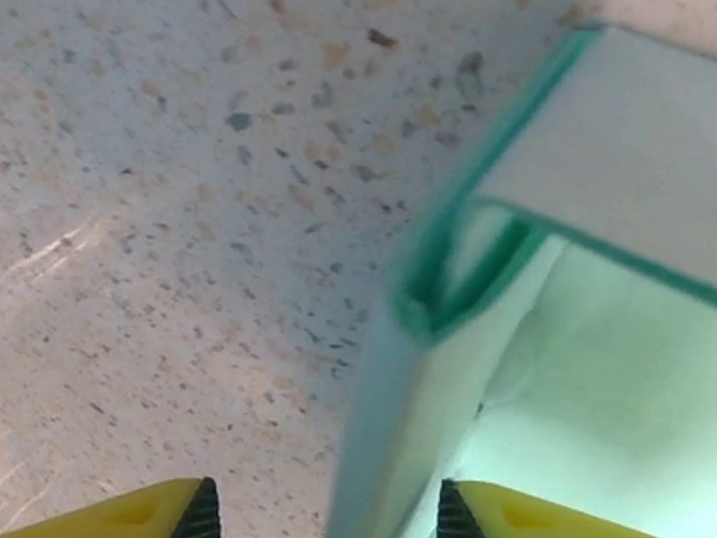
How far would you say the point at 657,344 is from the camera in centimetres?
8.9

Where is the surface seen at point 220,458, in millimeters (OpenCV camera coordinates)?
(-36, 50, 183)

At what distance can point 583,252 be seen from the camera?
0.285 feet

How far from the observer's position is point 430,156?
91 millimetres

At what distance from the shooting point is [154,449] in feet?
0.666

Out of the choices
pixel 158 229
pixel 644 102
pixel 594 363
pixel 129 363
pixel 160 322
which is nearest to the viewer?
pixel 644 102

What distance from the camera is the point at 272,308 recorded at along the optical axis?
12.9 centimetres

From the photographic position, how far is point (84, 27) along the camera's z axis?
0.109 m

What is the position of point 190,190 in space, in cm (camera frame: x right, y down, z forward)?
(-3.0, -1.4, 12.1)

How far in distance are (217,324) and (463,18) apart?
0.086 metres

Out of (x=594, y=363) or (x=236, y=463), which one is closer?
(x=594, y=363)

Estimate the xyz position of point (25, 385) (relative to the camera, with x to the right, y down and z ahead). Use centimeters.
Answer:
(-11.3, 4.0, 23.1)

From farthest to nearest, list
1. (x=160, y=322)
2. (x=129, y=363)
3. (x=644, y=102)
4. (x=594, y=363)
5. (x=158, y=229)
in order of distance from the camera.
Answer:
(x=129, y=363) → (x=160, y=322) → (x=158, y=229) → (x=594, y=363) → (x=644, y=102)

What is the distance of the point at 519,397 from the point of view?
109 millimetres

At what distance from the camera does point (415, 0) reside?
0.079 metres

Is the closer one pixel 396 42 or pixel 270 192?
pixel 396 42

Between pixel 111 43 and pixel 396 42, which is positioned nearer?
pixel 396 42

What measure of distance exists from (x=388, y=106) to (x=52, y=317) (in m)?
0.133

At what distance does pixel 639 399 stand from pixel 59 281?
0.443 feet

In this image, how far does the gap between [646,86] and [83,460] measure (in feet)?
0.781

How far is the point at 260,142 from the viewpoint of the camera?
105 mm

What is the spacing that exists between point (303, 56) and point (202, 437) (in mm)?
118

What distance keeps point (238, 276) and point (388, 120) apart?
0.166ft
